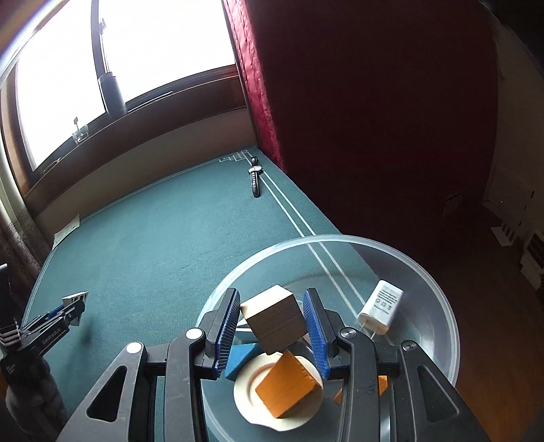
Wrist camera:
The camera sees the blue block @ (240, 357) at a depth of 14 cm.
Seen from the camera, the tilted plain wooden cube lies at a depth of 11 cm.
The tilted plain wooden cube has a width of 3 cm.
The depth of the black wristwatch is 39 cm.
